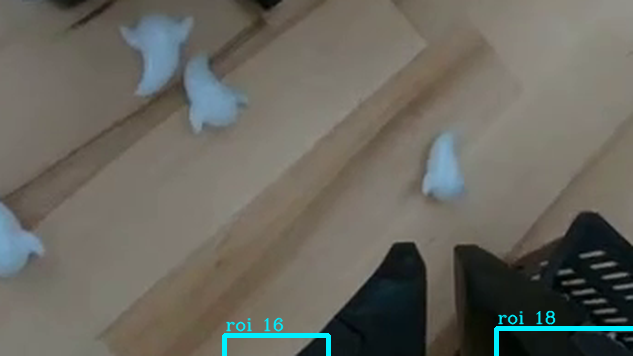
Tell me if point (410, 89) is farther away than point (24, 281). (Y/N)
Y
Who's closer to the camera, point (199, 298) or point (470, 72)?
Point (199, 298)
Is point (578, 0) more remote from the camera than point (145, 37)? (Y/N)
Y
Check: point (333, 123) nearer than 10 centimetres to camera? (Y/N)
N
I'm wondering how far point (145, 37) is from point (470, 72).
13.8 centimetres
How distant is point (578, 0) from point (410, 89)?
10.8 centimetres
